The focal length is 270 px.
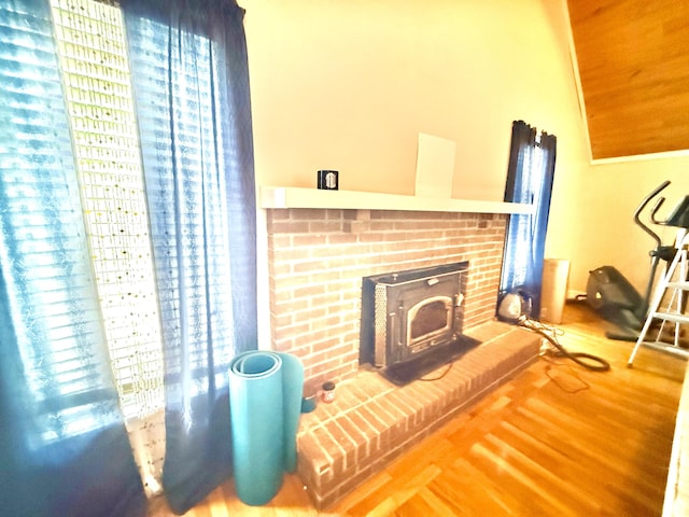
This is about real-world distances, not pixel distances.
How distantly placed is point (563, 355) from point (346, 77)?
263cm

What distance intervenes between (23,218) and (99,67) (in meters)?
0.53

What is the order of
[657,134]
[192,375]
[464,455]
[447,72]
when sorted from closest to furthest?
[192,375]
[464,455]
[447,72]
[657,134]

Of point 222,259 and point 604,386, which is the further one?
point 604,386

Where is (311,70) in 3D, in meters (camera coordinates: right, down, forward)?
(-0.16, -0.89, 1.26)

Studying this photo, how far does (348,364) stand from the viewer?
1.58 m

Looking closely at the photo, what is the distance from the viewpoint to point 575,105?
2914 mm

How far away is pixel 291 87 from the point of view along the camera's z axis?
1222mm

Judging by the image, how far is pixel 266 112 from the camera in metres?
1.18

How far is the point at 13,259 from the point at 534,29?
11.6 ft

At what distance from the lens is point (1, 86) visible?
2.38 feet

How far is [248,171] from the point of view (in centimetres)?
112

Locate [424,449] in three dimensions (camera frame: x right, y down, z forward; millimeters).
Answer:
(408, 972, 1356)

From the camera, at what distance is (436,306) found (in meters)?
1.86

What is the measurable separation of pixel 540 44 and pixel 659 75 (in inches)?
45.7

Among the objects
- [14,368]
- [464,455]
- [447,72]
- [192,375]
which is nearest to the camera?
[14,368]

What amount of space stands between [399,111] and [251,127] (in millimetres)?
920

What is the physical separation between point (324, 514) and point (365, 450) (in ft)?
0.88

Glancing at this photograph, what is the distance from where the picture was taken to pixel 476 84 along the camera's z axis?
1.92 meters

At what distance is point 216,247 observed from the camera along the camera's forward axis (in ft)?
3.59

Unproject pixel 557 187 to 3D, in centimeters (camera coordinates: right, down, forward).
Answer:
(248, -82, 311)

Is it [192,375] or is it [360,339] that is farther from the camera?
[360,339]

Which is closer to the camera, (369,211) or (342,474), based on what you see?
(342,474)
